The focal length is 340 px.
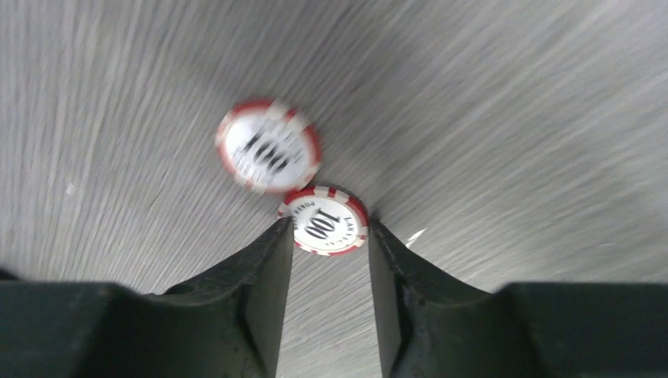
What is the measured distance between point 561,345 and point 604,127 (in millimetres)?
107

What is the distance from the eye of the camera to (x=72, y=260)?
0.686 ft

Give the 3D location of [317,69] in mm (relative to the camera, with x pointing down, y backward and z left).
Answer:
(-39, -110, 6)

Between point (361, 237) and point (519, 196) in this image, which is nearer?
point (519, 196)

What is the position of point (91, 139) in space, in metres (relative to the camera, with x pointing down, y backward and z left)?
(-0.022, -0.144, 0.104)

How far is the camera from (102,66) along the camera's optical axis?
121 millimetres

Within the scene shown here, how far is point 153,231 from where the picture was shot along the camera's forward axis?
17.8 cm

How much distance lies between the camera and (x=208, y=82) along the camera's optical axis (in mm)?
119

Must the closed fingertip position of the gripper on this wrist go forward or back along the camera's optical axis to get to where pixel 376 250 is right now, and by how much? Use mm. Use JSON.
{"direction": "back", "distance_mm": 34}

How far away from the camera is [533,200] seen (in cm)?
12.9

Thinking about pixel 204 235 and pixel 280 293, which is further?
pixel 204 235

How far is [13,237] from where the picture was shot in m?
0.203

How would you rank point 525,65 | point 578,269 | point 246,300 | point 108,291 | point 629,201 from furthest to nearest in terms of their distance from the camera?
point 578,269
point 629,201
point 525,65
point 246,300
point 108,291

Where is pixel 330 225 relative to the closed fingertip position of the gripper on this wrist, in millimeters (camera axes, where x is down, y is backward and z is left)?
(-1, 1, -1)

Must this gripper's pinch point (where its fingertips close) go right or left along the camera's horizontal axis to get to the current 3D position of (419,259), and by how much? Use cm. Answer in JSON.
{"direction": "right", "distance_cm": 2.7}

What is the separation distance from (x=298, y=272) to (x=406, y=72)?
0.387 ft

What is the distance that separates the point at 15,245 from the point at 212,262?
13.1cm

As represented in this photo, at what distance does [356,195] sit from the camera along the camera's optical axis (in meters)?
0.141

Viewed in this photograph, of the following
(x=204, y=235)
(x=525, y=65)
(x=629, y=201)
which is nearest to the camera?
(x=525, y=65)

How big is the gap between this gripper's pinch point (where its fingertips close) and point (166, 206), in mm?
80

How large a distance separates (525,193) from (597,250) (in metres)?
0.046

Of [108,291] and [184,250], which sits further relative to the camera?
[184,250]

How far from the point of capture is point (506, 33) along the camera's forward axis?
0.096 meters

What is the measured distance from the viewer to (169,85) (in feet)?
0.400

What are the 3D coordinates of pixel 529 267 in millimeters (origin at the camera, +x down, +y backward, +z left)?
(35, -152, -87)

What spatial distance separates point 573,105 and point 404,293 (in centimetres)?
8.3

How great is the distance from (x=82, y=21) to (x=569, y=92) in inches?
6.23
